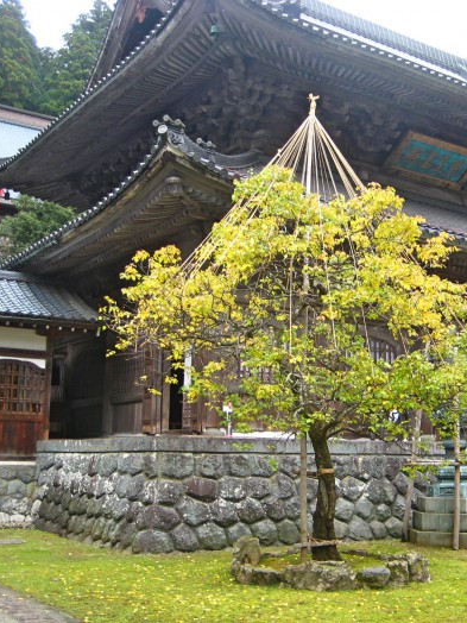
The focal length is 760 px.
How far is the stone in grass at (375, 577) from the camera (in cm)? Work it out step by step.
Edge pixels: (356, 578), (391, 573)
Physical size ≈ 38.7 cm
Apparent size = sqrt((391 - 356)^2 + (578 - 573)^2) = 35 px
Depth = focal length * physical size / apparent size = 760 * 38.7 / 35 = 840.3 cm
